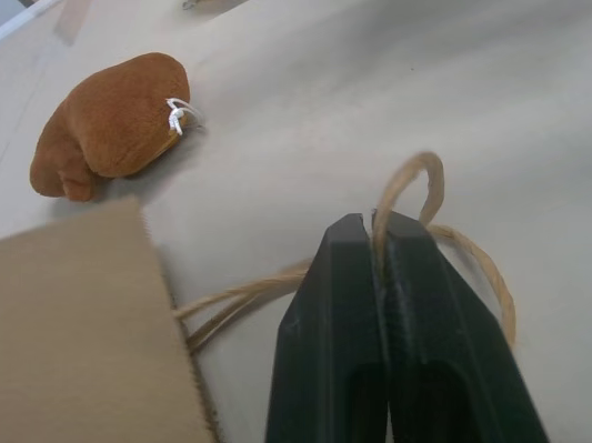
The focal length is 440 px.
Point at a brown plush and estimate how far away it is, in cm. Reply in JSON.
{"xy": [109, 129], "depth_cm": 20.5}
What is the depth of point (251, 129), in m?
0.213
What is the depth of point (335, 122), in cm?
18.8
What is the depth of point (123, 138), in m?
0.206
